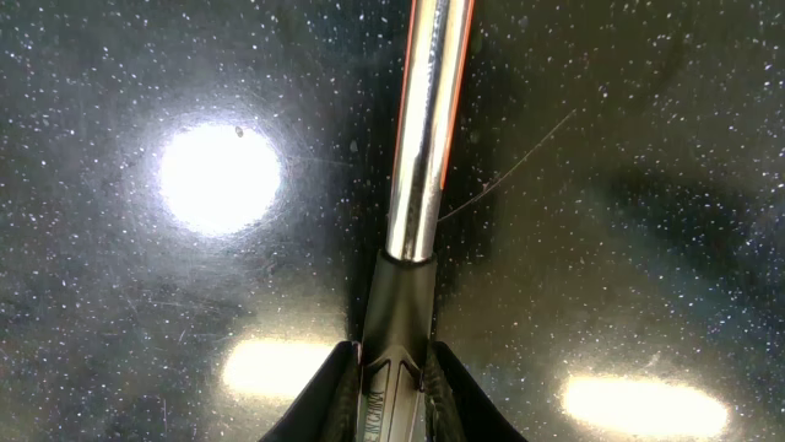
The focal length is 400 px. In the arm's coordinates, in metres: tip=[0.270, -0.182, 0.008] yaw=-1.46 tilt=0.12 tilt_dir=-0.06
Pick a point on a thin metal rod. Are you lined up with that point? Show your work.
Thin metal rod: at (445, 47)
Where the gripper would land: (391, 348)
Gap right in the picture ≈ 0.009 m
Gap up in the picture ≈ 0.068 m
Picture right, in the arm's axes = (cos(yaw), sin(yaw)) = (cos(-1.46), sin(-1.46)) = (0.111, -0.994)
Picture up, in the arm's axes = (-sin(yaw), cos(yaw)) = (0.994, 0.111)
Move = gap right · picture right + gap up · picture up = 0.009 · (0.111, -0.994) + 0.068 · (0.994, 0.111) = (0.069, -0.001) m
Target = tip + move = (0.270, -0.182) + (0.069, -0.001) = (0.339, -0.183) m
Distance to move = √(0.069² + (-0.001)²) = 0.069 m
Lined up (within 0.02 m)? 0.069 ≥ 0.02, so no
